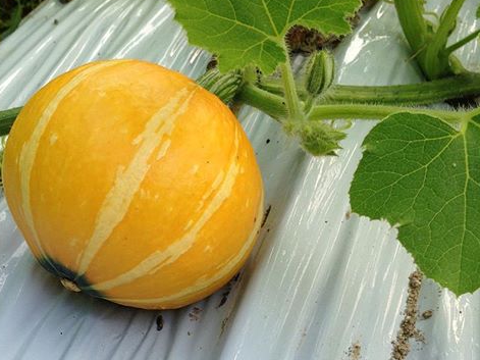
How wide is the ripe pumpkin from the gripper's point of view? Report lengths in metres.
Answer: approximately 0.158 meters
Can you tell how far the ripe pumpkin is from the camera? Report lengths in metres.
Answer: approximately 0.622 meters
